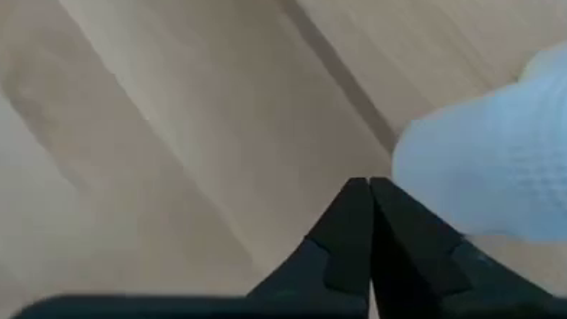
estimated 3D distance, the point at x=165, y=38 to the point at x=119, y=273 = 5.0 inches
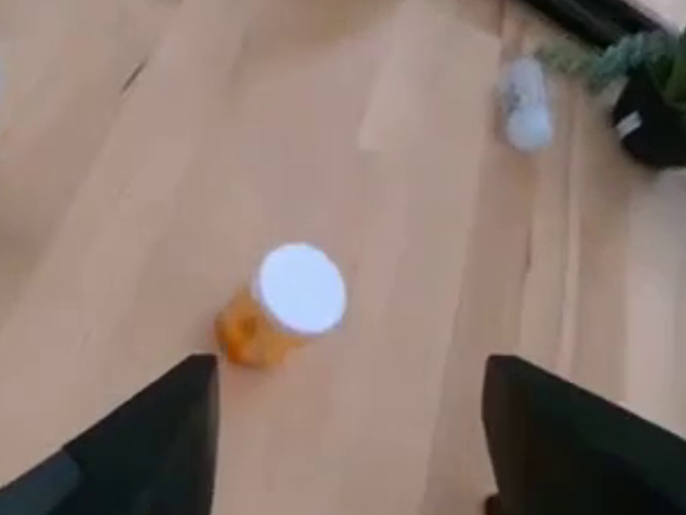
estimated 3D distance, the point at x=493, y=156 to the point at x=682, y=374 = 8.3 inches
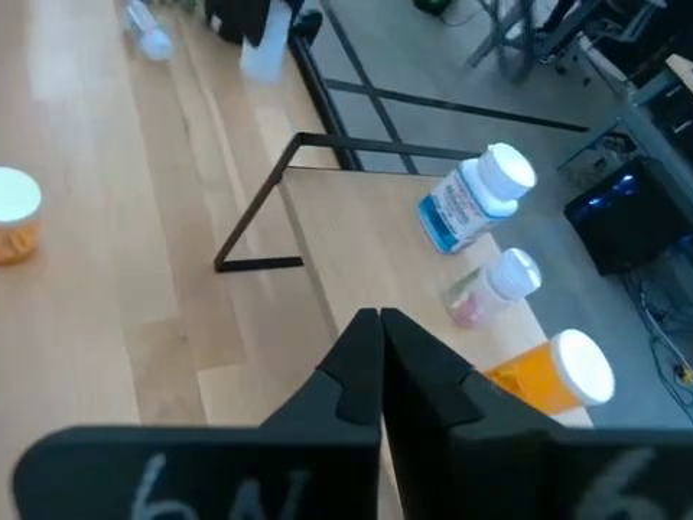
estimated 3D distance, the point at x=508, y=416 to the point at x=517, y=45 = 155.4 inches
